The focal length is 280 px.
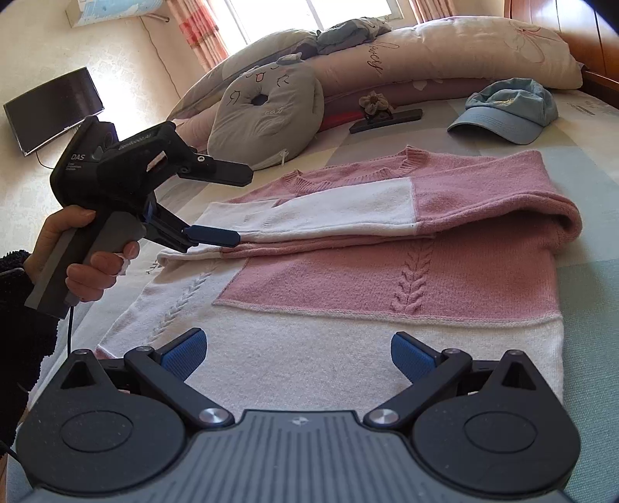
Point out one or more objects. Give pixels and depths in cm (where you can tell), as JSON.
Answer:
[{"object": "fabric flower", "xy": [375, 103], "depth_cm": 52.9}, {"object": "TV", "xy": [54, 108]}, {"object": "light blue cap", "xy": [507, 112], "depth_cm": 31.3}]

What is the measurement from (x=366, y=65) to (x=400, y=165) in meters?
0.43

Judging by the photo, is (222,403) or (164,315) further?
(164,315)

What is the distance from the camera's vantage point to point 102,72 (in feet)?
4.95

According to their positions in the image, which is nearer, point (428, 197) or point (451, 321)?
point (451, 321)

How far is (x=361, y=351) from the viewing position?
0.17 m

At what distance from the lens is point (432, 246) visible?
0.693ft

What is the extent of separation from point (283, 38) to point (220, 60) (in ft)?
6.40

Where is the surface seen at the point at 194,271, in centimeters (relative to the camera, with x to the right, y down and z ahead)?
(-13.1, 0.7, 34.5)

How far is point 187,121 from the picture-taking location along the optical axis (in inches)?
36.99

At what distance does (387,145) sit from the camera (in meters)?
0.43

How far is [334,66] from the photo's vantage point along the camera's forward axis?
604 millimetres

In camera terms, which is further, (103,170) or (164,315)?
(164,315)

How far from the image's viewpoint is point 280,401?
0.536ft

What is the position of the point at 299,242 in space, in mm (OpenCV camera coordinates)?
(0, -23, 282)

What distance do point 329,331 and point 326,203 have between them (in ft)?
0.55

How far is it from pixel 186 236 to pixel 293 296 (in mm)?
140

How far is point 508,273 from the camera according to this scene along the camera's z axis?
158 millimetres
